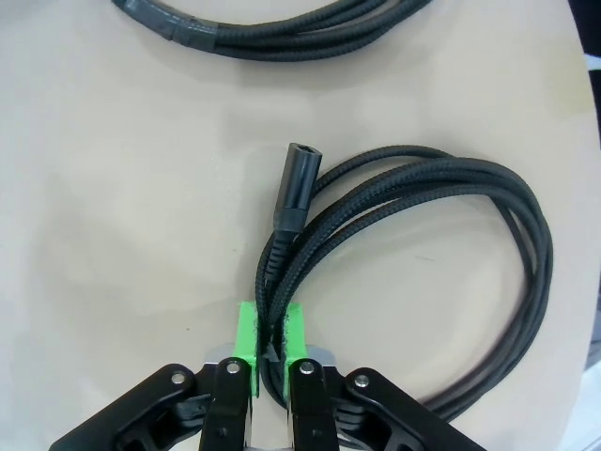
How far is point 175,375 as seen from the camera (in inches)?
3.58

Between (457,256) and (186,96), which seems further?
(457,256)

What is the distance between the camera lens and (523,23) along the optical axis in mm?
117

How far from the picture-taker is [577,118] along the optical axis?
13.2cm

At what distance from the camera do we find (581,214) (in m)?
0.149

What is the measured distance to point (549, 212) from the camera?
5.82 inches

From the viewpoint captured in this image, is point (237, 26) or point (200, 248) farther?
point (200, 248)

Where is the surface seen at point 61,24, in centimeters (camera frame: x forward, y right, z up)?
(11.0, -11.3, 9.9)

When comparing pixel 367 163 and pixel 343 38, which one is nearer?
pixel 343 38

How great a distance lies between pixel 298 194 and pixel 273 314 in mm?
51

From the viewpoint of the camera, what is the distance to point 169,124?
0.428 ft

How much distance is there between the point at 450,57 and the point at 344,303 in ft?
0.402

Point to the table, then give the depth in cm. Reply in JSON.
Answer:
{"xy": [94, 188], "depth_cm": 13.7}

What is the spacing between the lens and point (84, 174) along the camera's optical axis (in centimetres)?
13.4

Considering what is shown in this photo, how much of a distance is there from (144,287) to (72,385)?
10.8 centimetres

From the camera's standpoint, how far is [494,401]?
190mm

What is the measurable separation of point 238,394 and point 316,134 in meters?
0.100

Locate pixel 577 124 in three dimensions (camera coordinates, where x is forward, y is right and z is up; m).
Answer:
(0.133, 0.150, 0.058)
